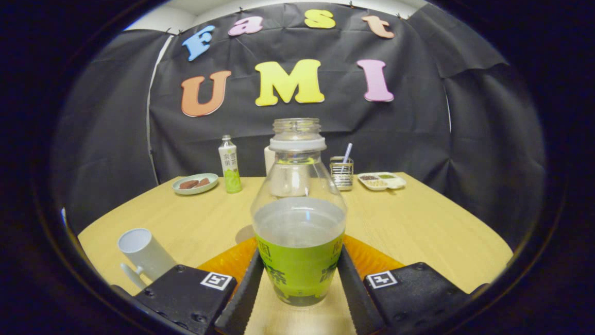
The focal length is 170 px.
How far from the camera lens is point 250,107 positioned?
28.16 inches

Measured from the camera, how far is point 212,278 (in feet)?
0.203

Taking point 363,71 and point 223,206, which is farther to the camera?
point 363,71

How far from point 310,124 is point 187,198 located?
57.8 centimetres

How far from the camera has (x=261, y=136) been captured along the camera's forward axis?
0.742 m

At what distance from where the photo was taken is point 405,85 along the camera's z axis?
605 mm

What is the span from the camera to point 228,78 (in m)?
0.679

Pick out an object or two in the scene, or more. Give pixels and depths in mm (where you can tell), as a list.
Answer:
- white divided tray [382,180]: 526 mm
- orange coaster [230,262]: 91 mm
- open bottle [299,212]: 91 mm
- small capped bottle [230,164]: 509 mm
- white cup [145,254]
- wire holder [342,172]

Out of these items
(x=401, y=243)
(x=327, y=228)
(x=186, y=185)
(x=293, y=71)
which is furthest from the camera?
(x=293, y=71)

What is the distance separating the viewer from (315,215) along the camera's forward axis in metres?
0.091

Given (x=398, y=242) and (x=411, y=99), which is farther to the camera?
(x=411, y=99)

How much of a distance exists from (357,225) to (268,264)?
0.905 ft

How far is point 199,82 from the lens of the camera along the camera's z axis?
679 mm

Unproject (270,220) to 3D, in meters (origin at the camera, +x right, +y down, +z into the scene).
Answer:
(-0.016, 0.036, 0.093)

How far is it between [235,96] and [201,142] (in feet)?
1.046

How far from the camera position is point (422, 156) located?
66.4 centimetres

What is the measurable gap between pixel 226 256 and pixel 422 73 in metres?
1.082

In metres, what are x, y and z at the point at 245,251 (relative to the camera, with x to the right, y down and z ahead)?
(-0.041, 0.075, 0.110)
